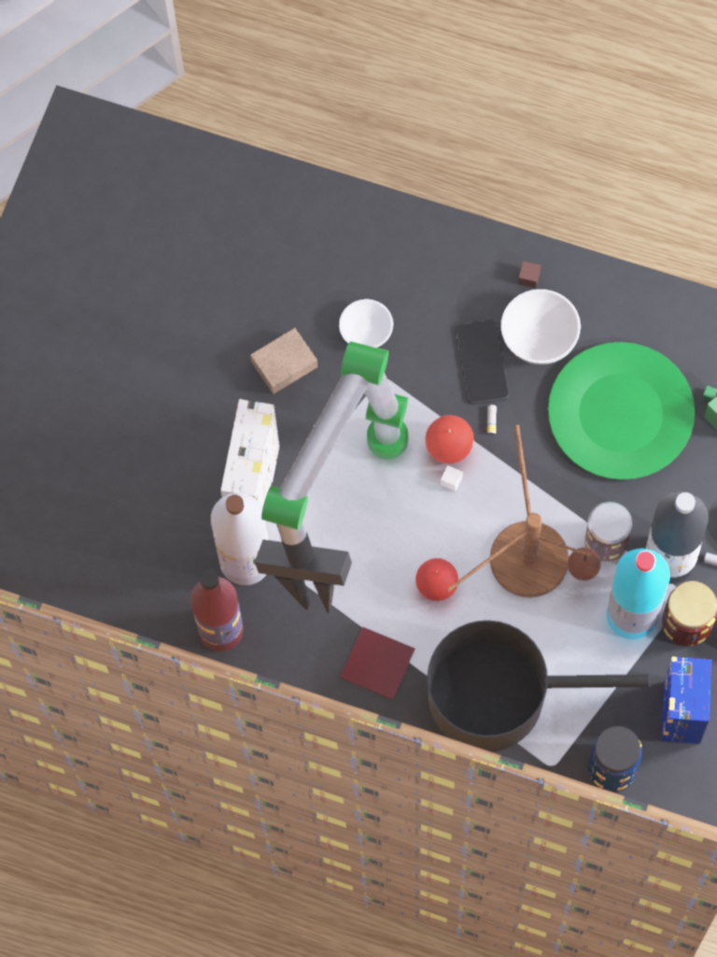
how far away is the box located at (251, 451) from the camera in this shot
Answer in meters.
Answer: Roughly 4.81m.
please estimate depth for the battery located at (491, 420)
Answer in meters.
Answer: Around 5.03m.
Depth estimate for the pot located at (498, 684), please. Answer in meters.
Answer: It's 4.88m away.
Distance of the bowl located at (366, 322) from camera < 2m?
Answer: No.
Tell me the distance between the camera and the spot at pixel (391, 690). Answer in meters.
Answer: I'd say 4.88m.
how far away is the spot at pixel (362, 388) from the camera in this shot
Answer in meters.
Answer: It's roughly 4.40m from the lens.
